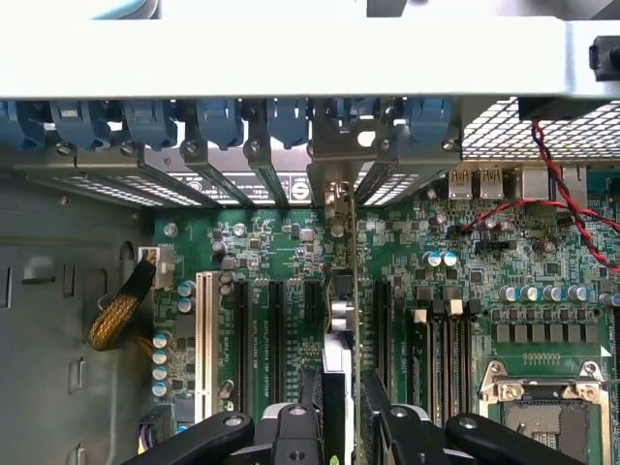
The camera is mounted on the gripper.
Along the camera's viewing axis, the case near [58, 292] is 15.5 cm out.
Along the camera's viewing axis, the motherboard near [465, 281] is 22.7 cm out.
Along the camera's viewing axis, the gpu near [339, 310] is 16.6 cm out.
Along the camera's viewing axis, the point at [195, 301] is 22.2 cm out.
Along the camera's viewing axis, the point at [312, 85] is 7.9 cm out.
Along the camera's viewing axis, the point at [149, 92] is 7.9 cm out.
